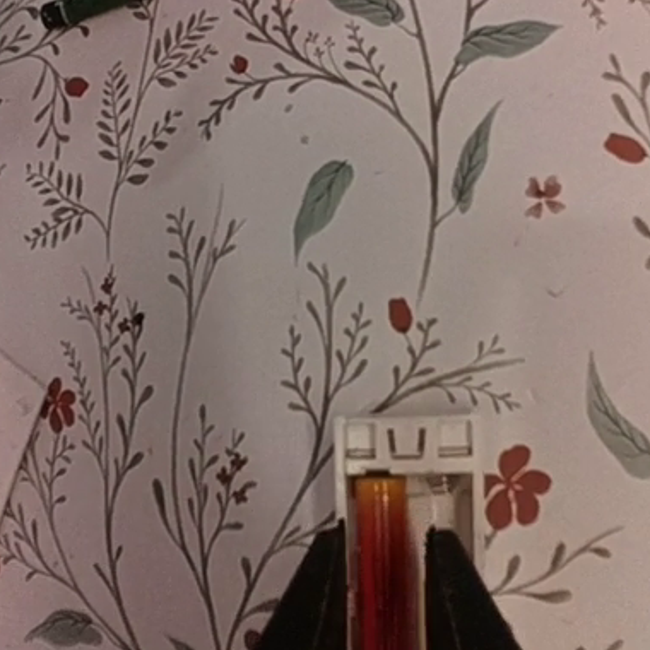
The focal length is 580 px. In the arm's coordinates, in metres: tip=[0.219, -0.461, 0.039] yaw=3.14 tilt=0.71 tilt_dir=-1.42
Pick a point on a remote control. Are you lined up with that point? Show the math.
Remote control: at (406, 445)
Going straight down, the gripper lands at: (405, 519)
Error right in the image ≈ 0.002 m
Error up in the image ≈ 0.018 m
Image right, in the arm's axes = (cos(yaw), sin(yaw)) = (cos(3.14), sin(3.14)) = (-1.000, 0.002)
Image up, in the arm's axes = (-sin(yaw), cos(yaw)) = (-0.002, -1.000)
Move = error right · image right + error up · image up = 0.002 · (-1.000, 0.002) + 0.018 · (-0.002, -1.000) = (-0.002, -0.018) m
New position = tip + move = (0.219, -0.461) + (-0.002, -0.018) = (0.217, -0.479) m
Length of the move = √((-0.002)² + (-0.018)²) = 0.018 m
Lined up (within 0.02 m)? 0.018 < 0.02, so yes
